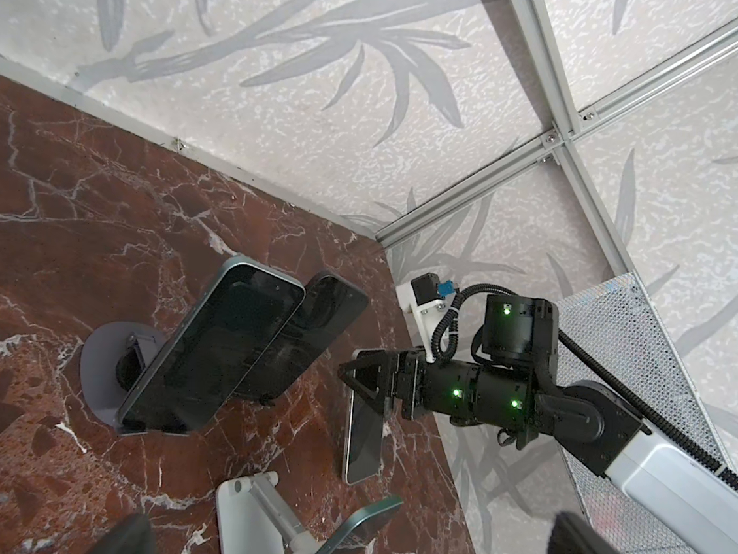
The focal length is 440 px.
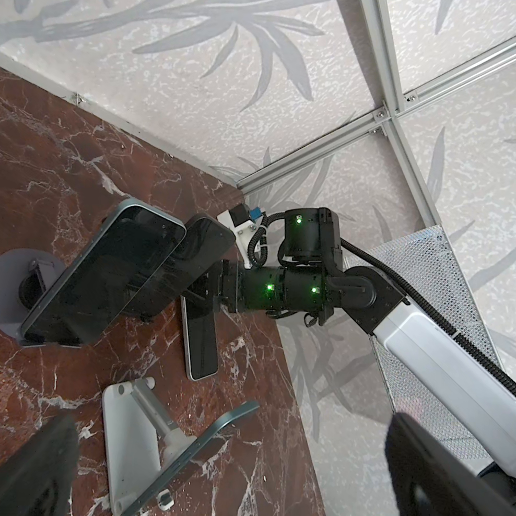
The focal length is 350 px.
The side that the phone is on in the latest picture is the left.
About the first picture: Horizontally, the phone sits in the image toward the left.
